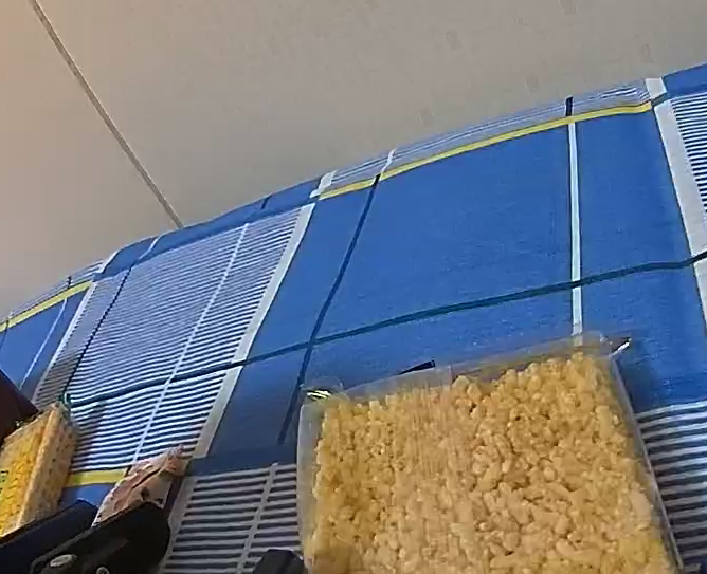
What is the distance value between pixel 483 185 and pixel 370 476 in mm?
156

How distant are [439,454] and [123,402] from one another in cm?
19.4

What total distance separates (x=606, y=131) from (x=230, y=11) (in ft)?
0.724

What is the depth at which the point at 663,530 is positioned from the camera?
9.8cm

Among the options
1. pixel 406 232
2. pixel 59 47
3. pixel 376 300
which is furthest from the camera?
pixel 59 47

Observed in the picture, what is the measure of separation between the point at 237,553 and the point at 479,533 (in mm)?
91

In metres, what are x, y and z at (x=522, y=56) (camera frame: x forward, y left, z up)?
(0.322, -0.083, 0.124)

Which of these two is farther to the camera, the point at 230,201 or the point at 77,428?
the point at 230,201

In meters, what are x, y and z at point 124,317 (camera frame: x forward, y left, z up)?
(0.347, 0.128, -0.013)

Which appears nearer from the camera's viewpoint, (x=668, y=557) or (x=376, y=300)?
(x=668, y=557)

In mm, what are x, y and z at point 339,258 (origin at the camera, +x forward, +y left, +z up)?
(274, 6, 12)

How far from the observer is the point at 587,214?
8.31 inches

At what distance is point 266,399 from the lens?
0.739ft

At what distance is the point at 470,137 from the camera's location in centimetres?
30.0

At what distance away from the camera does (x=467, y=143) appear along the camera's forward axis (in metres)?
0.298

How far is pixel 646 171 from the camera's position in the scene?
0.214m

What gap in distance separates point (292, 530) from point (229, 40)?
285mm

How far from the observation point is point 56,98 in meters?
0.405

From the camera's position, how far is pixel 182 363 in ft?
0.909

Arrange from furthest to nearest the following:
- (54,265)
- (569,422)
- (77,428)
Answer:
(54,265) > (77,428) > (569,422)

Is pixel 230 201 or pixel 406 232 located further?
pixel 230 201

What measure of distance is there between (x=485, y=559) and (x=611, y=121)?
8.10 inches

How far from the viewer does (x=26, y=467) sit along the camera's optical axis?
249mm
